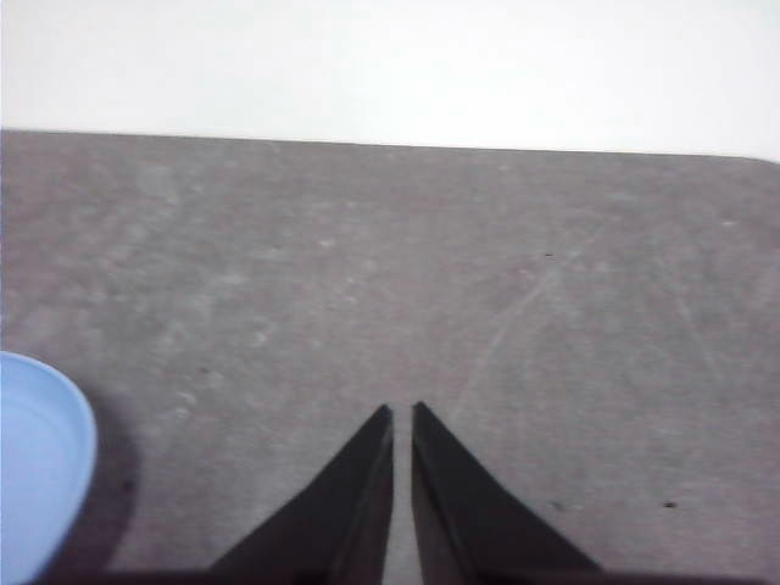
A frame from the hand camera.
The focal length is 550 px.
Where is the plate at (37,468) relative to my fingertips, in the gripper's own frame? 170 mm to the left, then 98 mm down, then 106 mm forward
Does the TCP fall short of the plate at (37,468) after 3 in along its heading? yes
